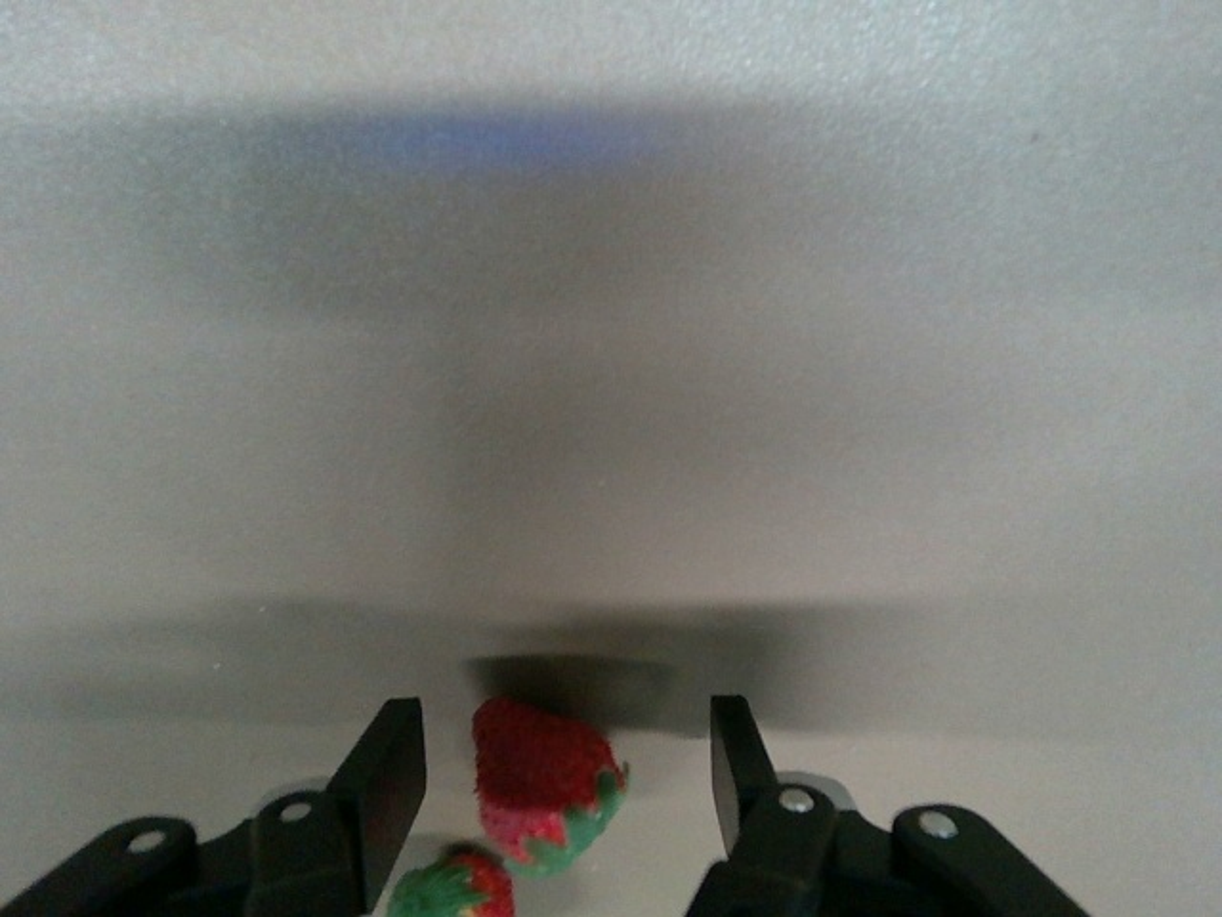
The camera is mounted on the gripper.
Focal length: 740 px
Q: Tell me how wide the strawberry located at (548,778) is. Measure in centimetres.
A: Roughly 3.1 centimeters.
